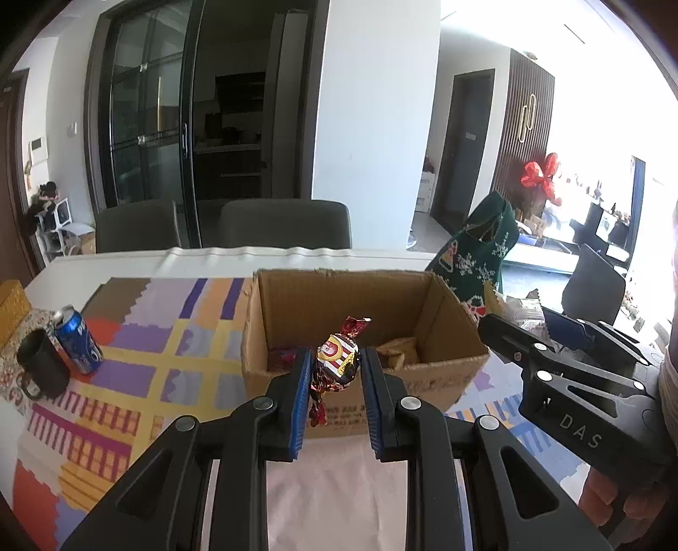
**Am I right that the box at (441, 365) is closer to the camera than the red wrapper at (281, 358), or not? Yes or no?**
yes

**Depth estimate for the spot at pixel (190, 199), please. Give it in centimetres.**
It's roughly 135.0 cm from the lens.

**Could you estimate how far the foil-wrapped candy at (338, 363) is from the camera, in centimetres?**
That's 11.1 cm.

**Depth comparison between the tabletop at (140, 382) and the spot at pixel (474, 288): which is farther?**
The more distant is the spot at pixel (474, 288).

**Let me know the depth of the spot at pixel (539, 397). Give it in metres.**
It's 0.071 m away.

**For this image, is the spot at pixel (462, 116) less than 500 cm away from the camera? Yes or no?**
yes

